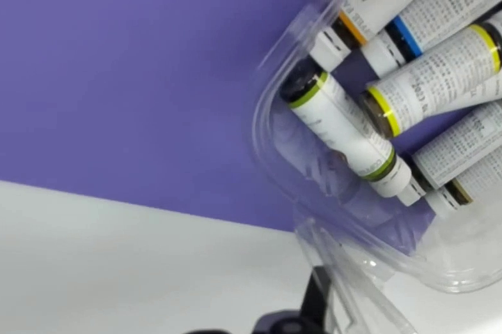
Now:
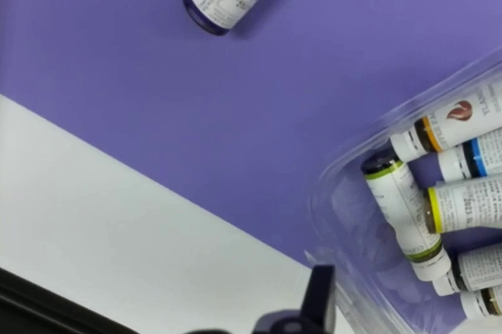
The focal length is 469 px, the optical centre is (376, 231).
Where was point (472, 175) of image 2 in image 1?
[407, 60]
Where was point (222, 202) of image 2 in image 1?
[129, 196]
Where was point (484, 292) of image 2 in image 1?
[449, 185]
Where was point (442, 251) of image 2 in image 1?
[397, 158]
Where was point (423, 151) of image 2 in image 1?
[346, 50]
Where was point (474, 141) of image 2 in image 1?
[397, 20]
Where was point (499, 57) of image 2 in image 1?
out of view
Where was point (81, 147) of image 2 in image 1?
out of view
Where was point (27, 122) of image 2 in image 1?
out of view
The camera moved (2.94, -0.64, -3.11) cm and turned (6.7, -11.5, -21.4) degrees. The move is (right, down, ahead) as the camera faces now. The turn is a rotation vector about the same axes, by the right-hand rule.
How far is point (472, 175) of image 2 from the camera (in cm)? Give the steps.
Same point in image 1: (407, 60)
Lens distortion: small
Corrected for the turn = (407, 60) rotated by (-6.7, 11.5, 21.4) degrees = (551, 153)
Disparity in x = 551 - 472 = 79 px
Pixels from centre = 551 - 376 = 175 px
Depth = (focal length * move right - pixels from centre * move ahead) / disparity = (469 * 2.94 - 175 * (-3.11)) / 79 = (1378.86 - (-544.25)) / 79 = 1923.11 / 79 = 24.3 cm
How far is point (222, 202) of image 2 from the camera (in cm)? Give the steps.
Same point in image 1: (129, 196)
Lens distortion: small
Corrected for the turn = (129, 196) rotated by (-6.7, 11.5, 21.4) degrees = (256, 187)
Disparity in x = 256 - 222 = 34 px
Pixels from centre = 256 - 376 = -120 px
Depth = (focal length * move right - pixels from centre * move ahead) / disparity = (469 * 2.94 - (-120) * (-3.11)) / 34 = (1378.86 - 373.2) / 34 = 1005.66 / 34 = 29.6 cm
